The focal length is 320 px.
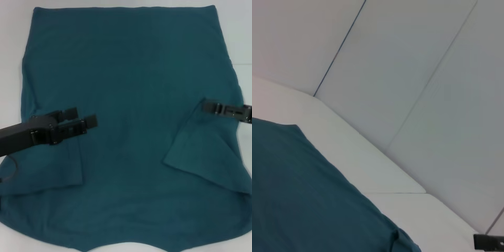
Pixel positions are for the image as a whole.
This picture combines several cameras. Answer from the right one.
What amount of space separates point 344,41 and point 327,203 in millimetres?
793

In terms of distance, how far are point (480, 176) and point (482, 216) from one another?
4.13 inches

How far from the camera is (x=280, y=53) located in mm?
1038

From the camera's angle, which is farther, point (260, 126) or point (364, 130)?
point (364, 130)

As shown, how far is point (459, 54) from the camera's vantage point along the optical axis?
0.941 m

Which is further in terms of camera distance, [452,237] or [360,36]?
[360,36]

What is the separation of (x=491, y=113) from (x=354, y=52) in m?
0.543

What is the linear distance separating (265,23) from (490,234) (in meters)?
0.854

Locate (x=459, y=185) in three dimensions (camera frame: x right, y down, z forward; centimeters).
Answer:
(22.5, 16.4, 88.3)

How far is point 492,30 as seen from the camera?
897 mm

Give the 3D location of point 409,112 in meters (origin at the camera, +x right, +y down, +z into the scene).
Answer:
(0.099, -0.042, 1.005)

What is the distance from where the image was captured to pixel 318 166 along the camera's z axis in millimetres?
647

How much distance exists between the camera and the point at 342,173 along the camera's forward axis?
68.7 cm

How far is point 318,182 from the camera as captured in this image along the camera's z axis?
581 mm

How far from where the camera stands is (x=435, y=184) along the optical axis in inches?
36.28

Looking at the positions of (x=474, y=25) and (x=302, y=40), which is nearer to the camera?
(x=474, y=25)

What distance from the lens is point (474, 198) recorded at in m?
0.855

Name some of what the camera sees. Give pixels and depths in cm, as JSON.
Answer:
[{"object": "shirt", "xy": [293, 199], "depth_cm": 48.6}]
